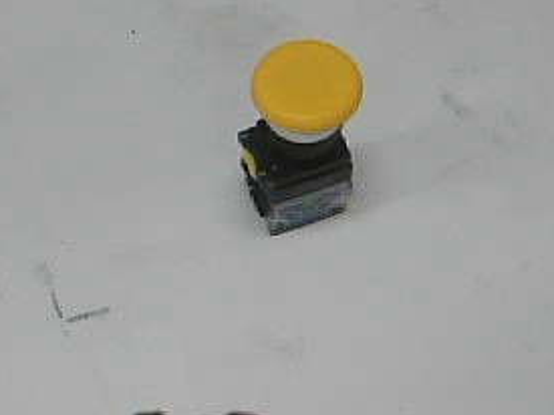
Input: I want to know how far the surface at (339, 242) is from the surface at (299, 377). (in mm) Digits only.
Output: 60
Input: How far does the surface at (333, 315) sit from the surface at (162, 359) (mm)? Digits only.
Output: 67
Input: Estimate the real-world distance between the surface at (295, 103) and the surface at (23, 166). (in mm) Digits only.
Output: 133
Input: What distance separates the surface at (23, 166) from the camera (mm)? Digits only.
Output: 406
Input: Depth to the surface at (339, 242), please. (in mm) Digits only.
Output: 394
